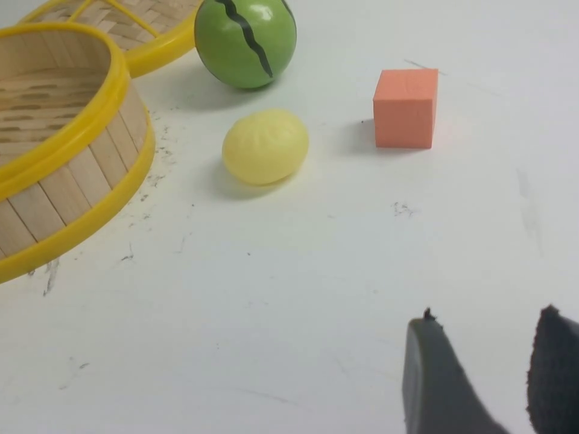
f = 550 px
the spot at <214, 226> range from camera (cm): 31.7
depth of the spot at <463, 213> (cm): 28.5
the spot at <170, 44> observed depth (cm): 45.9
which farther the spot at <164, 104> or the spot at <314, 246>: spot at <164, 104>
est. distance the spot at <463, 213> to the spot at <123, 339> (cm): 18.4
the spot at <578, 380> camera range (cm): 9.1
